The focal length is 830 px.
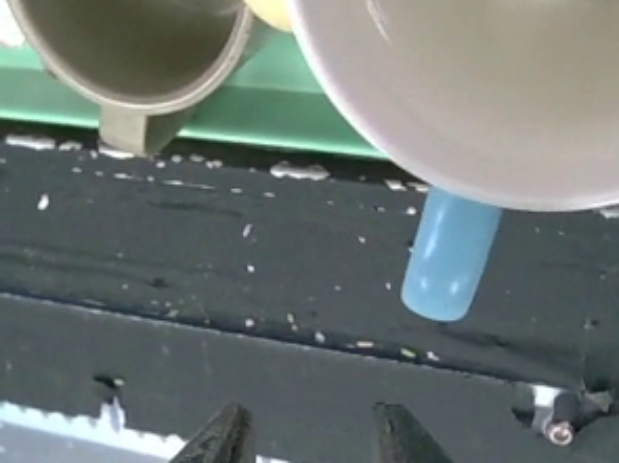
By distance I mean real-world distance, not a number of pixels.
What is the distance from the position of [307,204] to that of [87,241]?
87 millimetres

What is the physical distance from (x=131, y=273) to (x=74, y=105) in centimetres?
6.5

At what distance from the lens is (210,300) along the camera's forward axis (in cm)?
29.0

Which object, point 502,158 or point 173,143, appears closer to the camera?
point 502,158

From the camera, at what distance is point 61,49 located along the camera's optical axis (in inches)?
8.24

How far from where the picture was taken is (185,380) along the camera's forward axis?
0.994ft

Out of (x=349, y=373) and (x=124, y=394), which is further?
(x=124, y=394)

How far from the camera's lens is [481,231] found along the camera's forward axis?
0.463 feet

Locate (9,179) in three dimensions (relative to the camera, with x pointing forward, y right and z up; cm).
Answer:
(29.9, -10.6, 1.8)

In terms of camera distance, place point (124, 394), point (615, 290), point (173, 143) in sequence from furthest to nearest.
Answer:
point (124, 394), point (173, 143), point (615, 290)

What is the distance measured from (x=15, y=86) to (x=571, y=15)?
0.564ft

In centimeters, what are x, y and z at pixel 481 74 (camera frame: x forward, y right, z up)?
(15.1, 3.1, 2.8)

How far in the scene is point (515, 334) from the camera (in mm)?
255

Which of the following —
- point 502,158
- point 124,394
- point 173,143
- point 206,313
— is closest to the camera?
point 502,158

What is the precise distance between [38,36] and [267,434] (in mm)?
163

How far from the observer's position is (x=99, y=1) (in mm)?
222

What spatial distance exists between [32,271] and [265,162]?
10.8 cm

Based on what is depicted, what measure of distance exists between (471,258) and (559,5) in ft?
0.310

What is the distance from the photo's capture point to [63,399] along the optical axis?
12.93 inches

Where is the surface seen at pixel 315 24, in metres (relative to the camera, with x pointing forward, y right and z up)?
(0.131, 0.001, 0.032)

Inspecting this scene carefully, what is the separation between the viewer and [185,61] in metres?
0.215

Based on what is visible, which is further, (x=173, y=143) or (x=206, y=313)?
(x=206, y=313)

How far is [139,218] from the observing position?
288mm
